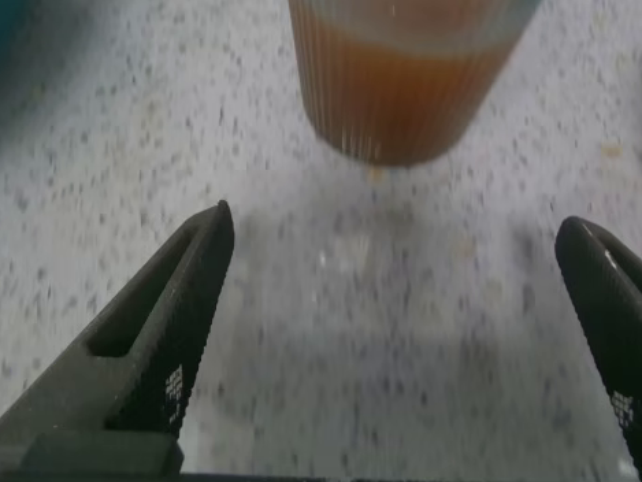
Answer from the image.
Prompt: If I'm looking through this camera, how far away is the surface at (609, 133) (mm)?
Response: Estimated at 179 millimeters.

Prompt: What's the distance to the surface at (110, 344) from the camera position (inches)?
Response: Around 3.4 inches.

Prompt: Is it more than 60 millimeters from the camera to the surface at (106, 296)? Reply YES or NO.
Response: YES

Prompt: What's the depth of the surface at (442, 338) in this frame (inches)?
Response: 5.6 inches, roughly.

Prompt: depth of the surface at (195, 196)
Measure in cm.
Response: I'd say 16.3 centimeters.

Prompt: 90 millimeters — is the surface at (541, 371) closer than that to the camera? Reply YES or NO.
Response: NO

